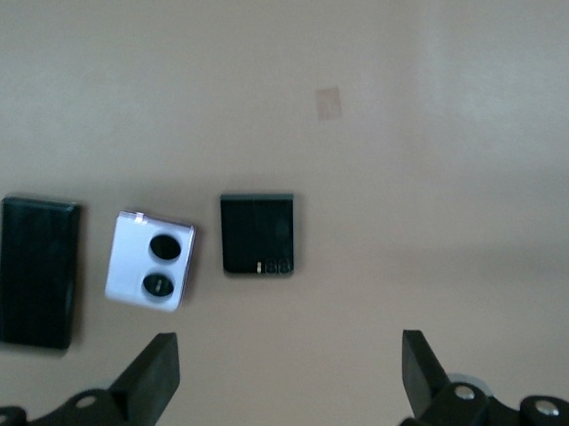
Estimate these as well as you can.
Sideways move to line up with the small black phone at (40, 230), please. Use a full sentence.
The horizontal offset in the image from the tool tip to the small black phone at (40, 230) is 0.26 m left.
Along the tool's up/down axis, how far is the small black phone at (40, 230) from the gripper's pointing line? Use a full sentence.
On the wrist cam picture, the small black phone at (40, 230) is away from where the fingers aim, vertically, by 0.01 m up.
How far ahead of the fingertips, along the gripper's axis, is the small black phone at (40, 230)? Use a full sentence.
The forward offset of the small black phone at (40, 230) from the gripper's fingertips along the gripper's axis is 0.21 m.
